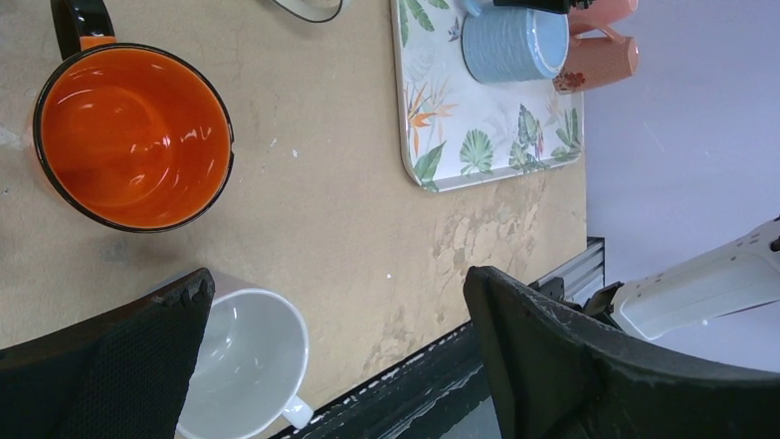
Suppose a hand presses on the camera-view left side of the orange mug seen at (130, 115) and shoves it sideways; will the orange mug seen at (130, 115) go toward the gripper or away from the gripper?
toward the gripper
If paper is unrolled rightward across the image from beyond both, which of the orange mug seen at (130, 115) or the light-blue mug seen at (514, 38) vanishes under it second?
the light-blue mug
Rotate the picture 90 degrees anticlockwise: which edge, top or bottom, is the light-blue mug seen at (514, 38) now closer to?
top
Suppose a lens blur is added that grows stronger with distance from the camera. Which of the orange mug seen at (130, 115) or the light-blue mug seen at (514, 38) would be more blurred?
the light-blue mug
